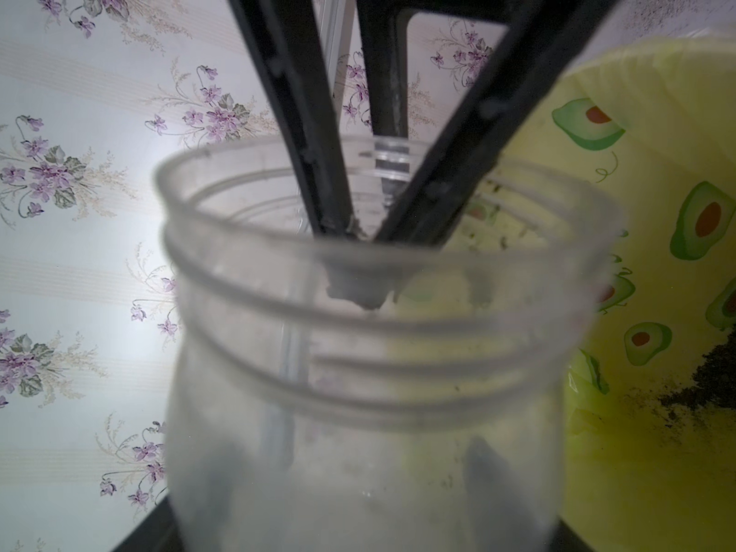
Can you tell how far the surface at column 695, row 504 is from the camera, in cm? 21.9
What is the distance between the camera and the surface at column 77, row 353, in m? 0.372
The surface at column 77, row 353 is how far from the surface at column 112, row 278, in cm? 9.7
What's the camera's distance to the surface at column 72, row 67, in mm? 362
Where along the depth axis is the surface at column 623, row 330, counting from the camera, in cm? 29.9
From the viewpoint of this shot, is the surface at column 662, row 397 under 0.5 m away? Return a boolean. True
